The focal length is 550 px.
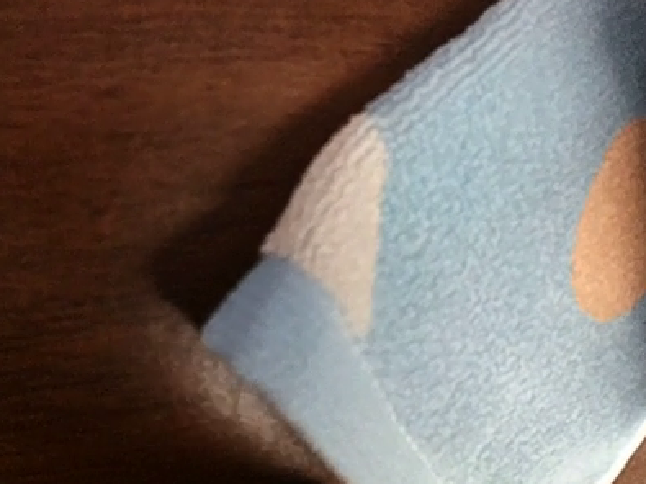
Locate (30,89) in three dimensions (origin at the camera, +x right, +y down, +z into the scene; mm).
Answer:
(-35, -18, 58)

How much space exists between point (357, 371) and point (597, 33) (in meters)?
0.079

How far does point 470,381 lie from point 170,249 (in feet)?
0.194

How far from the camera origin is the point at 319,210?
0.075 metres

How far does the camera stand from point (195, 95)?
67 mm

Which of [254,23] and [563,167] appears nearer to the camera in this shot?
[254,23]

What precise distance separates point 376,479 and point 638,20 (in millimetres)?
106

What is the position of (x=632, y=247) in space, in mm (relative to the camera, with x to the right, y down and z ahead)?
(71, 1, 112)

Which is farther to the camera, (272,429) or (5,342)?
(272,429)

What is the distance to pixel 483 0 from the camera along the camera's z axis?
8.5cm

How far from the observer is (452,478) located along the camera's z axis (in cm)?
10.0

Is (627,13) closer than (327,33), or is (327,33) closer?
(327,33)

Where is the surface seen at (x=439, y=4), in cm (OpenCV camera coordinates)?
(1.9, -3.8, 8.1)

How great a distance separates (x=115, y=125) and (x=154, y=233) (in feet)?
0.049

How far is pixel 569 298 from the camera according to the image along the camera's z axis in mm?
106

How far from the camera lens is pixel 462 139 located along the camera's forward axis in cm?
8.4

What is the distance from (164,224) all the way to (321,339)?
1.04 inches

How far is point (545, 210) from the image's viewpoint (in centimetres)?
9.7

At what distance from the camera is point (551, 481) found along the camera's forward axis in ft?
0.390

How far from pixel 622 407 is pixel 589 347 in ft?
0.098

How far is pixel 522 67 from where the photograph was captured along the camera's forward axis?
8.7 cm
